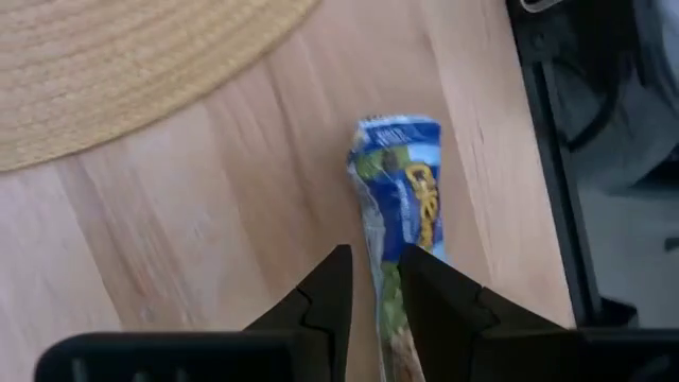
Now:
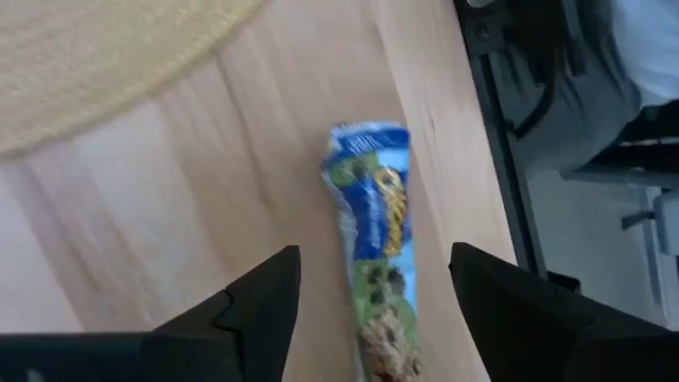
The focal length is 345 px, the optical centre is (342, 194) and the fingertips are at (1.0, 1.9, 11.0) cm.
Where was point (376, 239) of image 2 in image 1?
[407, 239]
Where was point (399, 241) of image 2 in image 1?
[430, 241]
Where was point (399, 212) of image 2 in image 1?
[430, 209]
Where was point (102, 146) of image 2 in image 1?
[151, 148]
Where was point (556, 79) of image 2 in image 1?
[620, 86]
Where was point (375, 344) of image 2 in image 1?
[402, 354]
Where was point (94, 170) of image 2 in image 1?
[143, 172]
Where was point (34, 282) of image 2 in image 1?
[81, 283]
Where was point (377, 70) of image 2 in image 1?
[426, 78]
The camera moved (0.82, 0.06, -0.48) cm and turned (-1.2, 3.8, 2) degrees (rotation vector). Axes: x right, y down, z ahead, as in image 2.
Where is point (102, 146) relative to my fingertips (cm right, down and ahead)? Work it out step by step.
Same point in image 1: (151, 148)
Lens distortion: small
Without the rotation = (151, 148) rotated by (1.2, -3.8, -2) degrees = (118, 146)
Shift in x = 118 - 102 = 16 px
Pixels from centre = 118 - 342 = -224 px
Depth = (focal length * move right - pixels from centre * move ahead) / shift = (345 * 0.82 - (-224) * (-0.48)) / 16 = (282.9 - 107.52) / 16 = 175.38 / 16 = 11.0 cm
Right of the camera = (x - centre x) * depth / focal length = (102 - 342) * 11.0 / 345 = -7.7 cm
Down from the camera = (y - centre y) * depth / focal length = (146 - 194) * 11.0 / 345 = -1.5 cm
Offset = (right, down, depth) - fingertips = (-7.7, -1.5, 11.0) - (1.0, 1.9, 11.0) = (-8.7, -3.4, 0.0) cm
Would the fingertips close on that exact spot? no
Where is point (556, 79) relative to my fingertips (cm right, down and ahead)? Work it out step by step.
Same point in image 1: (620, 86)
Lens distortion: small
Without the rotation = (620, 86) rotated by (1.2, -3.8, -2) degrees = (582, 75)
Shift in x = 582 - 556 = 26 px
Pixels from centre = 582 - 342 = 240 px
Depth = (focal length * move right - pixels from centre * move ahead) / shift = (345 * 0.82 - 240 * (-0.48)) / 26 = (282.9 - (-115.2)) / 26 = 398.1 / 26 = 15.3 cm
Right of the camera = (x - centre x) * depth / focal length = (556 - 342) * 15.3 / 345 = 9.5 cm
Down from the camera = (y - centre y) * depth / focal length = (79 - 194) * 15.3 / 345 = -5.1 cm
Offset = (right, down, depth) - fingertips = (9.5, -5.1, 15.3) - (1.0, 1.9, 11.0) = (8.5, -7.0, 4.3) cm
Would the fingertips close on that exact spot? no
